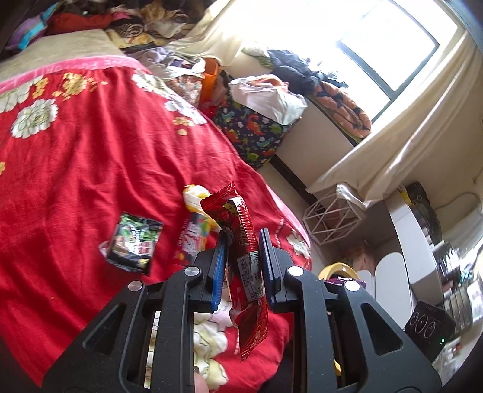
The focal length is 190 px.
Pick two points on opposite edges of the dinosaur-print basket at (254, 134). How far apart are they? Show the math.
True size ≈ 50.0 cm
Edge pixels: (213, 117), (278, 147)
Size in the image = √((278 − 213)² + (147 − 117)²) = 72 px
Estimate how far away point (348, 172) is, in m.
1.17
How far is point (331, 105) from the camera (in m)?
1.19
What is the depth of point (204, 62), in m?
1.17
